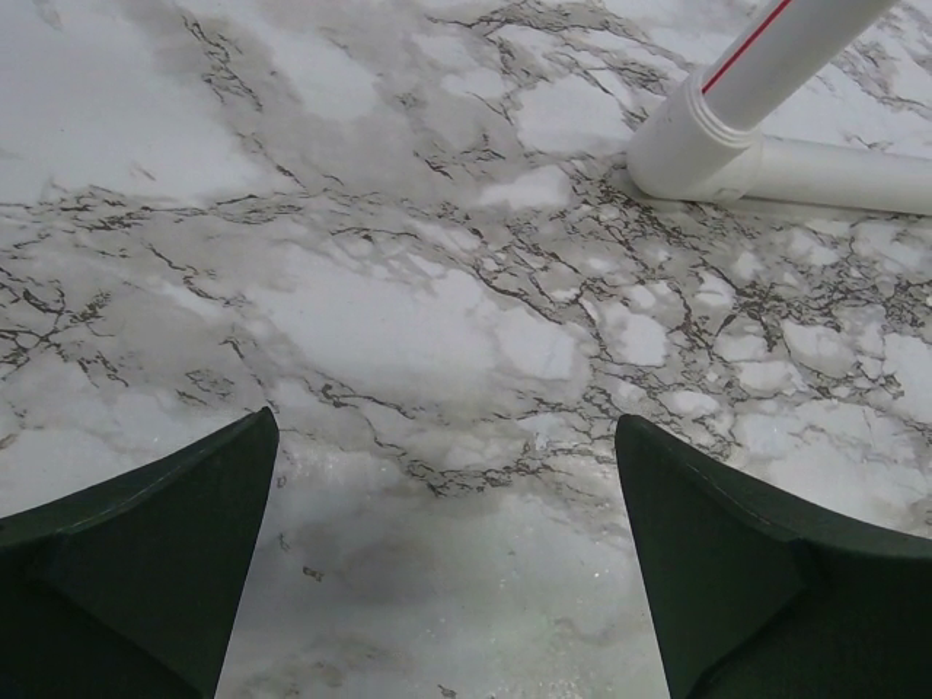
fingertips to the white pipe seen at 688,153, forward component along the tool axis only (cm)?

10.6 cm

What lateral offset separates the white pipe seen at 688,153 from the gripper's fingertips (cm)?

8.5 cm right

